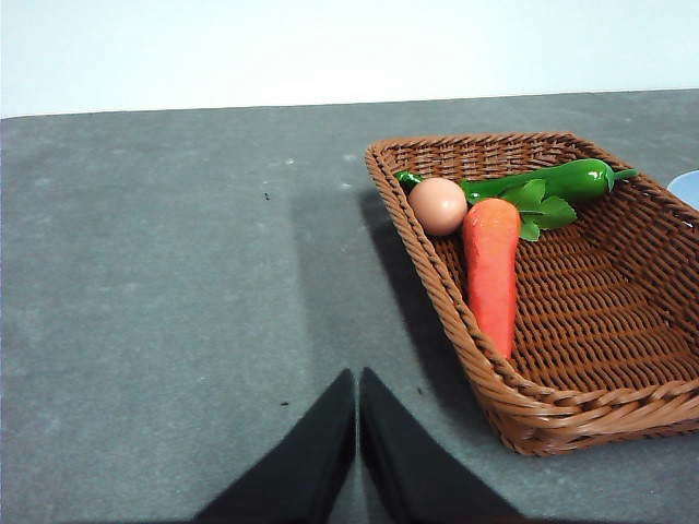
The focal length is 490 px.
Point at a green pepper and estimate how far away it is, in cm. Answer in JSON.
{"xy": [549, 179], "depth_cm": 38.1}
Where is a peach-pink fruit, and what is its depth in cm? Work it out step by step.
Pixel: (439, 203)
Endpoints: (424, 179), (456, 230)
Apparent span = √((456 - 424)² + (230 - 179)²) = 60 px
Real span ≈ 4.7 cm
Distance from the camera = focal length × real span / apparent span = 490 × 4.7 / 60 = 38.4 cm
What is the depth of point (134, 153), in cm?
53.9
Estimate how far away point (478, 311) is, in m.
0.277
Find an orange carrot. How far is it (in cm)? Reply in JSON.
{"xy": [494, 263], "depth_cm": 30.4}
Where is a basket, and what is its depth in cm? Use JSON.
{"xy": [473, 347], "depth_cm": 21.1}
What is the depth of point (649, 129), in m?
0.647
